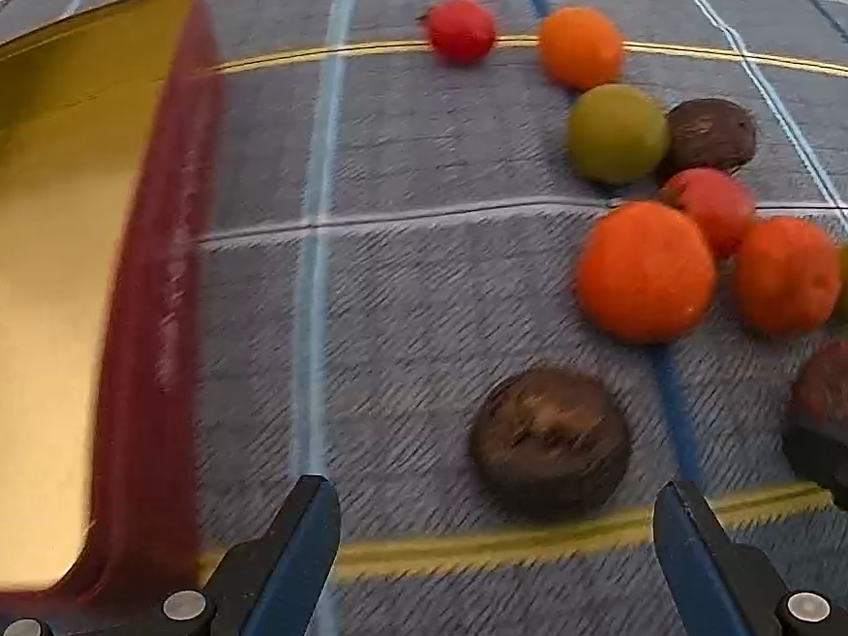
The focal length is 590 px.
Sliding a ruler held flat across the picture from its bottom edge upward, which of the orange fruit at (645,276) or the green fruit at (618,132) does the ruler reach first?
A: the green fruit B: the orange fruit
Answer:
B: the orange fruit
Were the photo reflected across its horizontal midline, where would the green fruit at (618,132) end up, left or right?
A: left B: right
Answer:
B: right
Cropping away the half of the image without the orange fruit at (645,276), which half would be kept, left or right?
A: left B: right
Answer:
B: right
